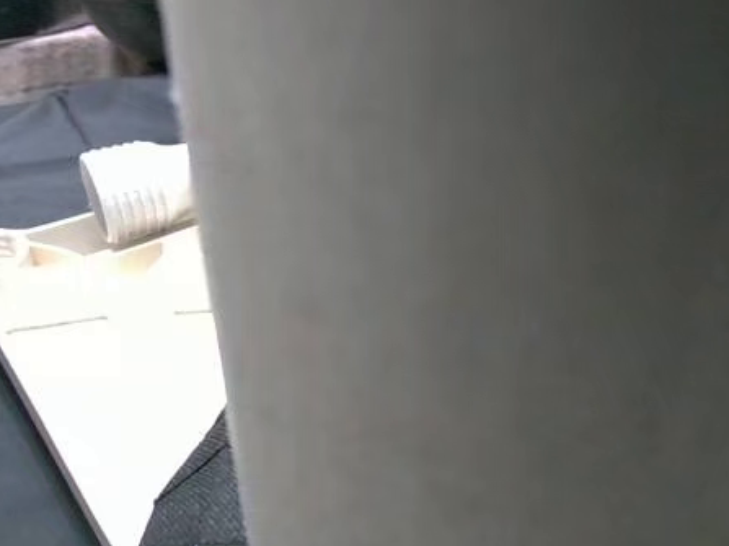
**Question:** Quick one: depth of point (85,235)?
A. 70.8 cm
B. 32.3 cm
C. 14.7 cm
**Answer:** B

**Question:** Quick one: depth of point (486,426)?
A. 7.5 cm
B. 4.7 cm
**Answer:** B

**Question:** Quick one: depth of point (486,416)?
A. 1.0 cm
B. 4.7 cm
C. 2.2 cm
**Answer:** B

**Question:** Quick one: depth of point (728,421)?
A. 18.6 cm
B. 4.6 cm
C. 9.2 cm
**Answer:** B

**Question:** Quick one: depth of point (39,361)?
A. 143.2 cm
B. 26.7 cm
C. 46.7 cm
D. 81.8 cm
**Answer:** B

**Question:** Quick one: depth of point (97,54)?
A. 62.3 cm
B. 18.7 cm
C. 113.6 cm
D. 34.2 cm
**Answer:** A

